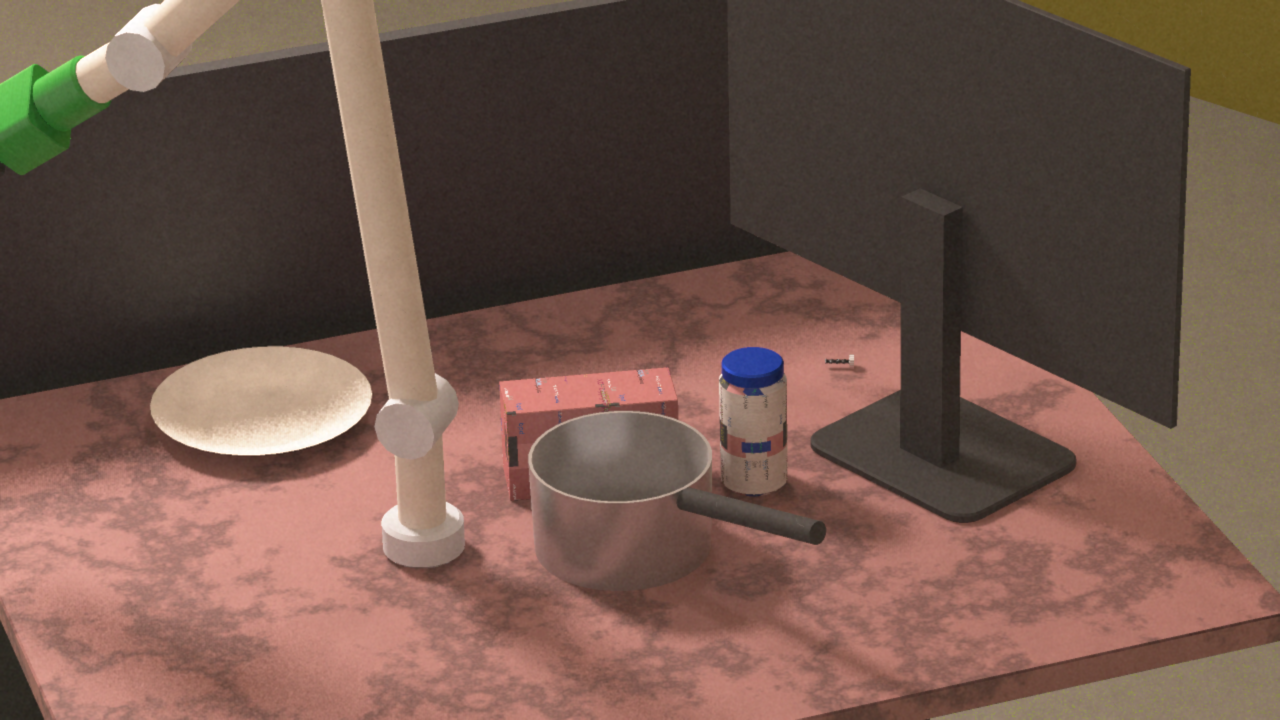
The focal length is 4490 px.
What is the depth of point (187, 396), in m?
4.430
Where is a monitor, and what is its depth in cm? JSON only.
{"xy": [970, 214], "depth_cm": 415.7}
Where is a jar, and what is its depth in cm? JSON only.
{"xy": [753, 421], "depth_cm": 421.0}
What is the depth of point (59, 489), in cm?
429.9
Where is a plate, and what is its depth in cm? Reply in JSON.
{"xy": [261, 400], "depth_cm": 443.4}
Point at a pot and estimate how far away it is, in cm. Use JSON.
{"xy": [634, 502], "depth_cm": 406.6}
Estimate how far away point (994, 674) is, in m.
3.975
